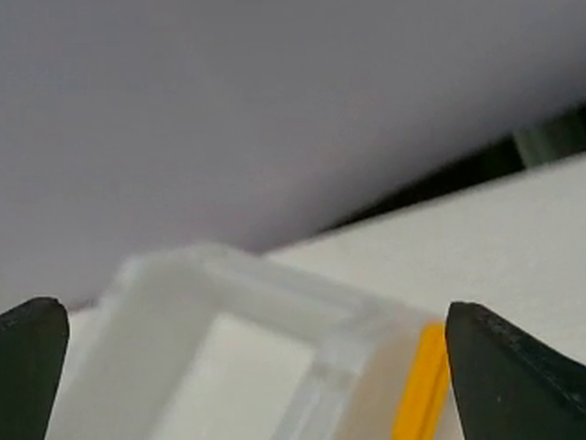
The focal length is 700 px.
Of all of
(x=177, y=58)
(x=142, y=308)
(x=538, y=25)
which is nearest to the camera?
(x=177, y=58)

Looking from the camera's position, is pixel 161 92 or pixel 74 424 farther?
pixel 74 424

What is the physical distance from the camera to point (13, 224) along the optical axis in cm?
37.7

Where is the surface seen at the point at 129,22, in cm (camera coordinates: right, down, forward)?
(-6.7, -8.1, 28.7)

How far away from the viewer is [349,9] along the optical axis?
30.3 cm

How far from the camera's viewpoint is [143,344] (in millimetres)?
394

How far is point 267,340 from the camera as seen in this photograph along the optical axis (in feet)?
1.21

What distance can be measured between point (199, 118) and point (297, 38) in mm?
64

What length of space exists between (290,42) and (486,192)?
0.14 m

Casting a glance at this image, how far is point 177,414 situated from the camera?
14.42 inches

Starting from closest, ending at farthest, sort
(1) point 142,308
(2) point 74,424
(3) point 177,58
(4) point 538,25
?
1. (3) point 177,58
2. (4) point 538,25
3. (2) point 74,424
4. (1) point 142,308

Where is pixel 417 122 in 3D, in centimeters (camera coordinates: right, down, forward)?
(6.5, -5.1, 37.4)

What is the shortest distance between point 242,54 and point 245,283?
0.11 meters

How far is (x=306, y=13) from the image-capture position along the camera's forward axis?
30.1 centimetres

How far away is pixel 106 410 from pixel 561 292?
244mm

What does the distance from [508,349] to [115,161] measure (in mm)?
277

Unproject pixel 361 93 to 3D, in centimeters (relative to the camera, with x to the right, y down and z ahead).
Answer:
(3.4, -6.2, 34.8)

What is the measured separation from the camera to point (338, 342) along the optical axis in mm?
319

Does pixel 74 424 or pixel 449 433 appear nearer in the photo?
pixel 449 433

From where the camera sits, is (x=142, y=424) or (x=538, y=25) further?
(x=142, y=424)

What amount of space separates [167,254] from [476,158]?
0.605ft

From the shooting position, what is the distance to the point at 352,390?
1.010 ft

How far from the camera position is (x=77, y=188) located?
366mm
